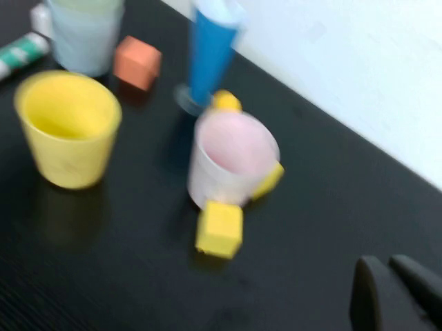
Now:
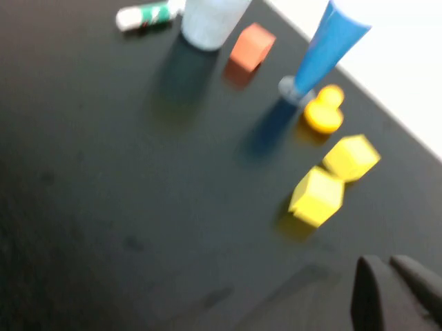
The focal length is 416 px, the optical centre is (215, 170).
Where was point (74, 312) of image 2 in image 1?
out of view
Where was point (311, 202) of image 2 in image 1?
[213, 240]
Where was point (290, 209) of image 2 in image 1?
[197, 249]
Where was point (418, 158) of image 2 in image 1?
[332, 142]
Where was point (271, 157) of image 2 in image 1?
[172, 193]
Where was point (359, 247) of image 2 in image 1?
[273, 266]
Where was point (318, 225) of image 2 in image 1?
[230, 257]
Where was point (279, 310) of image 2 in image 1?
out of view
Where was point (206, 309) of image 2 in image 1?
out of view
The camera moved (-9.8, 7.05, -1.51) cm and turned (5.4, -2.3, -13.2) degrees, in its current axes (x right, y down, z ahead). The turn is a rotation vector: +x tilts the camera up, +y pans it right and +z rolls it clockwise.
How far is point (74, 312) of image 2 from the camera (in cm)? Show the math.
Match in image 1: out of view, so can't triangulate
Depth by eye: about 27.6 cm
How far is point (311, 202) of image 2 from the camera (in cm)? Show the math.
Match in image 1: (213, 240)
Lens distortion: small
With the camera's turn undone = (213, 240) rotated by (-5.4, 2.3, 13.2) degrees = (209, 280)
Parallax in x = 209 - 311 = -102 px
Pixels from centre = 209 - 215 = -6 px
Depth = (focal length * move right - pixels from centre * move ahead) / parallax = (416 * (-9.8) - (-6) * (-1.51)) / (-102) = (-4076.8 - 9.06) / (-102) = -4085.86 / (-102) = 40.1 cm
